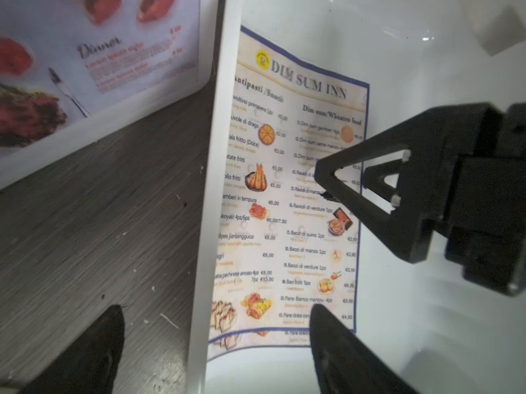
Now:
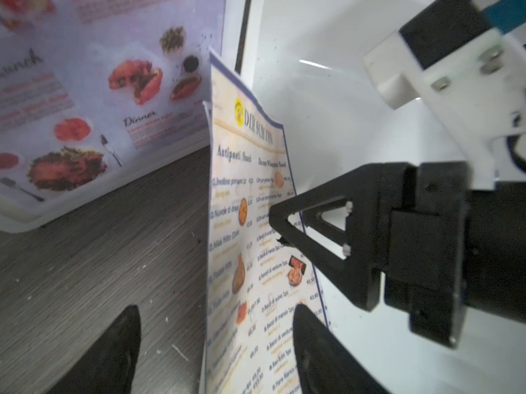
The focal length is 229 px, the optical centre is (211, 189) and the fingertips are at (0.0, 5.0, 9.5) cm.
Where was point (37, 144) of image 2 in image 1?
out of view
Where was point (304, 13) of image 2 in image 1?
out of view
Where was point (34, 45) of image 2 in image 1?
out of view
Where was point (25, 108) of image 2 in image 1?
out of view
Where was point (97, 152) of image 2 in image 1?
[49, 94]
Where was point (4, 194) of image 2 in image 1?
out of view
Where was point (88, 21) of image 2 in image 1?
out of view
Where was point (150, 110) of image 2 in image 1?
[113, 35]
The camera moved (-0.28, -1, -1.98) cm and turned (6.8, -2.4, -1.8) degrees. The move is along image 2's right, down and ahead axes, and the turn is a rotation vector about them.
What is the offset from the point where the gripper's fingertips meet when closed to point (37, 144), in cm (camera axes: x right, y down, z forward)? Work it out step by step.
In image 1: out of view, so can't triangulate
Estimated depth ≈ 10.5 cm
Right of the camera ≈ -8.0 cm
Down from the camera ≈ -1.9 cm
Offset = (right, down, depth) - fingertips = (-8.0, -1.9, 10.5) - (0.0, 5.0, 9.5) = (-8.0, -6.9, 1.0) cm
Is that point where the fingertips would close? no
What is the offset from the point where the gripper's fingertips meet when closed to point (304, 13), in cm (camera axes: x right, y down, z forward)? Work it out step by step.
In image 1: out of view, so can't triangulate
Estimated depth ≈ 18.4 cm
Right of the camera ≈ 7.4 cm
Down from the camera ≈ -13.2 cm
Offset = (right, down, depth) - fingertips = (7.4, -13.2, 18.4) - (0.0, 5.0, 9.5) = (7.4, -18.2, 8.9) cm
Is that point where the fingertips would close? no
